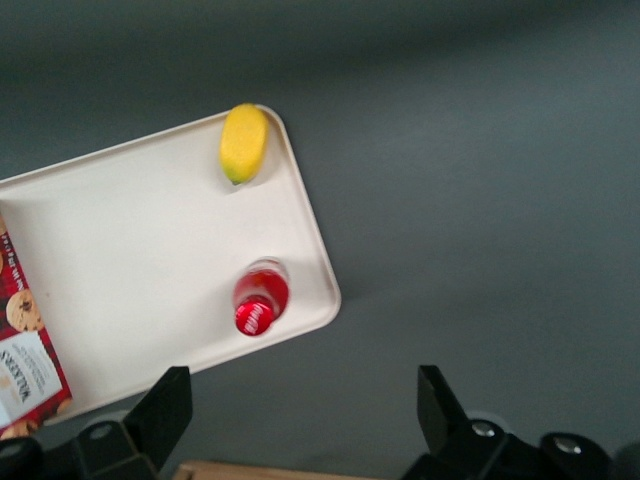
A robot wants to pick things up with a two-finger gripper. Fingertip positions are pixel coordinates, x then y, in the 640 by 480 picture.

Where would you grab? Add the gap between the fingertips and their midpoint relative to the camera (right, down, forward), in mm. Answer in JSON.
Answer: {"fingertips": [[235, 277], [284, 334]], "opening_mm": 61, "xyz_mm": [-52, 54, 314]}

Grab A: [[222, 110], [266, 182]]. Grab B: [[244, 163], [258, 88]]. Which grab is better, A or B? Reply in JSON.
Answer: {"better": "A", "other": "finger_hits_object"}

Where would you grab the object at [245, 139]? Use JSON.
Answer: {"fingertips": [[214, 141], [276, 155]]}

